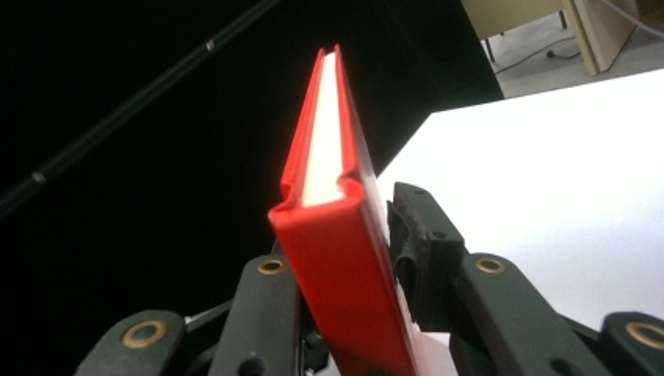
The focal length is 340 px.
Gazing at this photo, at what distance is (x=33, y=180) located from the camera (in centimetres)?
92.3

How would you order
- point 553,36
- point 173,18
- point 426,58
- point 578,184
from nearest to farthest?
point 578,184 < point 173,18 < point 426,58 < point 553,36

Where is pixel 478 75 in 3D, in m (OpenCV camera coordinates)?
(0.597, -0.461, 1.373)

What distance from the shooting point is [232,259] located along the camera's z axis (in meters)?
1.197

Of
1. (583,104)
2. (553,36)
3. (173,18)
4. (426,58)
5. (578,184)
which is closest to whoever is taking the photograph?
(578,184)

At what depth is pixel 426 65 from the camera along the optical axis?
143.3cm

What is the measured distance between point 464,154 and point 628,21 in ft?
5.413

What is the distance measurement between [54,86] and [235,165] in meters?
0.547

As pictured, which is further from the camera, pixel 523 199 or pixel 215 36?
pixel 215 36

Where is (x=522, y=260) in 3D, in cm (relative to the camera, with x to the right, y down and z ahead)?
(16.2, 6.0, 28.6)

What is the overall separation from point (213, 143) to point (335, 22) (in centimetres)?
67.6

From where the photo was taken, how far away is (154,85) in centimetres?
105.3

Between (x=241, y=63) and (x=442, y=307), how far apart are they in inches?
49.27

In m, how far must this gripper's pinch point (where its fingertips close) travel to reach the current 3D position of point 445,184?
0.347

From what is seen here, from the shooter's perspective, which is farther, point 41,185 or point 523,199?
point 41,185

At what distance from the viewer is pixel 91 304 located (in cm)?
100.4

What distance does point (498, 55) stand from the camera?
2226 mm

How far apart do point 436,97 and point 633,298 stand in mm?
1408

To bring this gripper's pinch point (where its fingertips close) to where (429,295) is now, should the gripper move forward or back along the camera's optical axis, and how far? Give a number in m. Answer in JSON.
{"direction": "back", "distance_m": 0.038}

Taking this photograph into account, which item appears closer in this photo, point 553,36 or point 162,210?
point 162,210

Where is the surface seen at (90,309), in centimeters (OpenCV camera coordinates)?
(-71.8, 35.7, 100.3)

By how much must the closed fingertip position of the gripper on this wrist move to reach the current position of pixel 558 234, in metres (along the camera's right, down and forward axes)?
(0.181, 0.029, 0.170)

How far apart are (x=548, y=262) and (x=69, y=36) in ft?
4.110

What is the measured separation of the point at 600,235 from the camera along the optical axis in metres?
0.258

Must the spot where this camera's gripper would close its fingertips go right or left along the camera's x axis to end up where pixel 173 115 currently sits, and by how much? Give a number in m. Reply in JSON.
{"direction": "left", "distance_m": 0.518}

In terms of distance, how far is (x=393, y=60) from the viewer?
4.789 feet

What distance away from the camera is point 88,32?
0.981 metres
